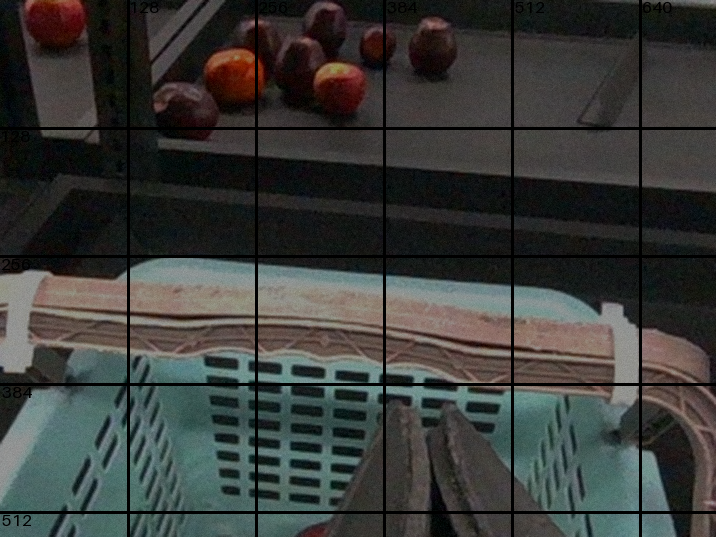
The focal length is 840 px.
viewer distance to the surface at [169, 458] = 54.3 centimetres
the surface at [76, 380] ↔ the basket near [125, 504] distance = 9.3 centimetres
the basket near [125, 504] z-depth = 47.0 centimetres
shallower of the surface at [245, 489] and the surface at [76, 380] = the surface at [76, 380]
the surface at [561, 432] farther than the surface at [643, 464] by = 9.9 centimetres
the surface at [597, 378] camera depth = 28.0 centimetres
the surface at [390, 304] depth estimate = 28.8 centimetres
